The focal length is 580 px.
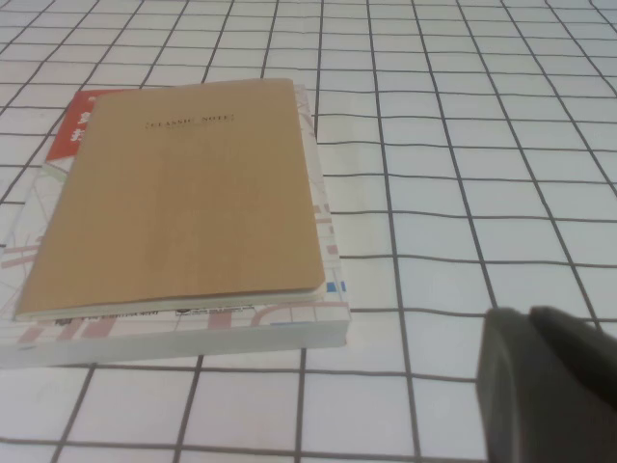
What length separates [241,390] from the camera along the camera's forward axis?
0.261 meters

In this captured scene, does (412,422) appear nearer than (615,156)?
Yes

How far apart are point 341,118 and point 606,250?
8.10 inches

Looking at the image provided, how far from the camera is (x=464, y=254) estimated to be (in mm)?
326

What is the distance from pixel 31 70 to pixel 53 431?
0.374 metres

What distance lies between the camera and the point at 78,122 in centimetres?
40.7

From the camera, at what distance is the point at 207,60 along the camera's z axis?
524 millimetres

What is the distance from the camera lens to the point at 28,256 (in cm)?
30.2

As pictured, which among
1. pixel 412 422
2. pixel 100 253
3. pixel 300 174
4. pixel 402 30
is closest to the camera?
pixel 412 422

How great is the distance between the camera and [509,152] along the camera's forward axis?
1.323 feet

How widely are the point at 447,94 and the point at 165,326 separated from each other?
31.3 centimetres

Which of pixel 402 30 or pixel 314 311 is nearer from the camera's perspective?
pixel 314 311

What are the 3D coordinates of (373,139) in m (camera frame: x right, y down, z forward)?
(0.052, -0.071, 0.419)

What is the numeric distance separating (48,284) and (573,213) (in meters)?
0.295

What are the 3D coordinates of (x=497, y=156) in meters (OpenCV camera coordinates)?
(0.134, -0.056, 0.400)

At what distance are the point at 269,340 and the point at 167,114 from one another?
0.195m

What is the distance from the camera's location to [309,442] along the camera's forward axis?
0.791 ft

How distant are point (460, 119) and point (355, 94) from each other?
86 mm

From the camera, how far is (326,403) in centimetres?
25.5

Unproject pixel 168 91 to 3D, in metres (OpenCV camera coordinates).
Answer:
(-0.095, -0.106, 0.421)

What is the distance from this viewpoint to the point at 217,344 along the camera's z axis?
27.2 cm

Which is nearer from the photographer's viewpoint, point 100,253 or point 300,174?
point 100,253

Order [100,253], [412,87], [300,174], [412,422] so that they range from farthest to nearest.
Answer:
[412,87]
[300,174]
[100,253]
[412,422]
